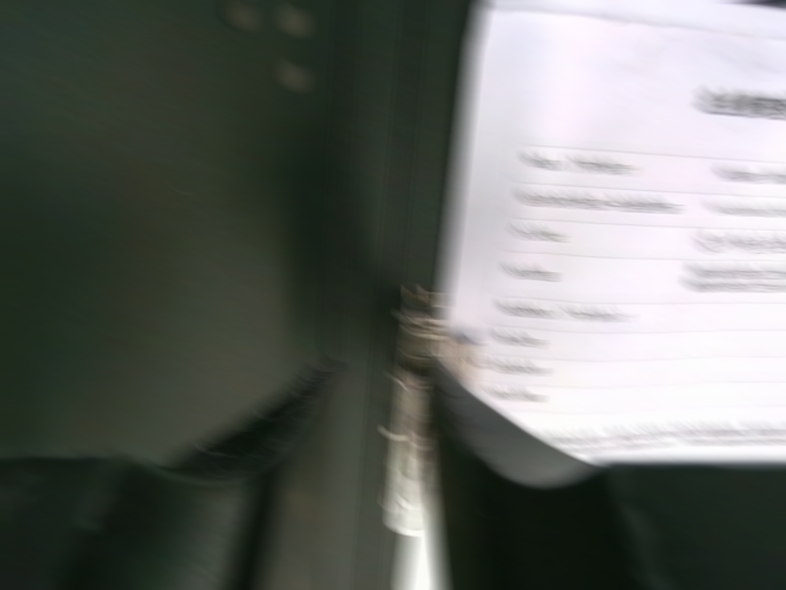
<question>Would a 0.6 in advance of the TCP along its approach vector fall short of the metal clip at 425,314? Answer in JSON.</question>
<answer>{"result": true}</answer>
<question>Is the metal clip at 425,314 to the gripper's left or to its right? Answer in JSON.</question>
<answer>{"result": "right"}</answer>
